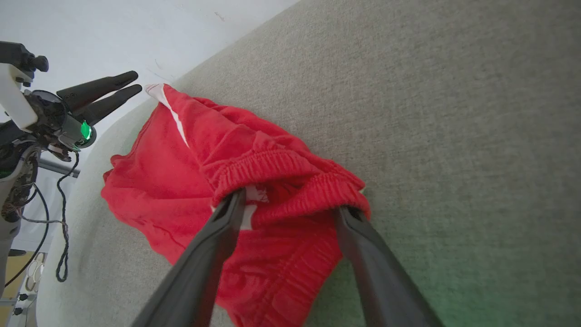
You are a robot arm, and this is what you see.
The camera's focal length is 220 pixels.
Prompt: When you look at this picture and think about how far things are from the camera, which would you say is nearer, the surface at (387, 28) or the surface at (425, 270)?
A. the surface at (425, 270)
B. the surface at (387, 28)
Response: A

Prompt: the depth at the surface at (299, 212)?
A. 17 centimeters
B. 6 centimeters
C. 10 centimeters
Response: C

Prompt: Which is farther out, the surface at (478, 184) or the surface at (301, 63)?
A. the surface at (478, 184)
B. the surface at (301, 63)
Response: B

Prompt: From the camera, how far is the gathered waistband at pixel (281, 167)?
A. 5 centimeters
B. 2 centimeters
C. 10 centimeters
Response: C

Prompt: Please report the distance between the lens and the surface at (288, 294).
A. 10 centimeters
B. 5 centimeters
Response: A

